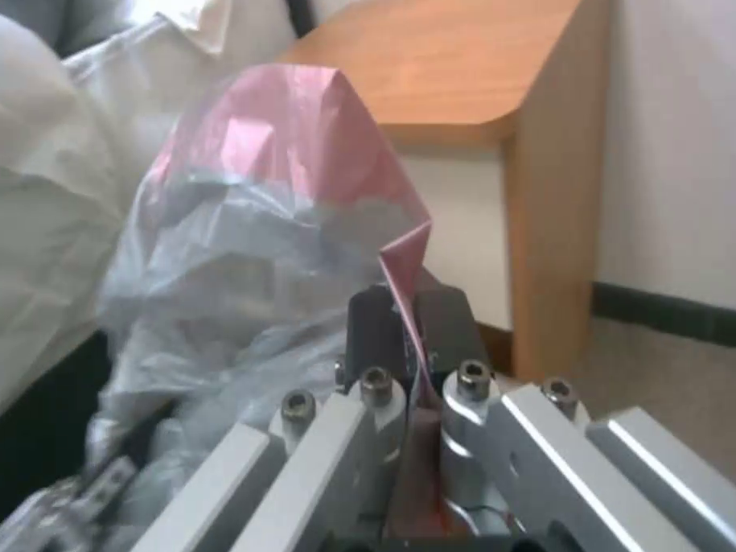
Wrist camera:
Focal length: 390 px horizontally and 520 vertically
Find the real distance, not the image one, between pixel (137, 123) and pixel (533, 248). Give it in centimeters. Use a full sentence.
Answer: Taking depth into account, pixel (137, 123) and pixel (533, 248) are 48.7 cm apart.
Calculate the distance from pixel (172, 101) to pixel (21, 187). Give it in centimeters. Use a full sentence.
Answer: Measured point to point, pixel (172, 101) and pixel (21, 187) are 21.7 cm apart.
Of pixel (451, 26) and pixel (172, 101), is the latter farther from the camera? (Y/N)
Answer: Y
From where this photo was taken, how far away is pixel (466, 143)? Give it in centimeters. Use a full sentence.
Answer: The z-distance from the camera to pixel (466, 143) is 28.2 cm.
